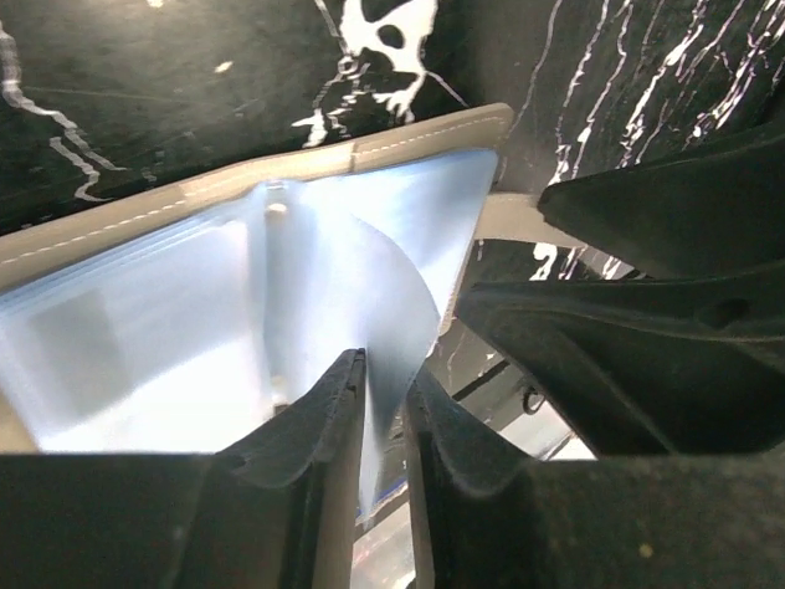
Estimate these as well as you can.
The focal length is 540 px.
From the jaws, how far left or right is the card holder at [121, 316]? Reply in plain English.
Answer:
Estimate: 5.8 centimeters left.
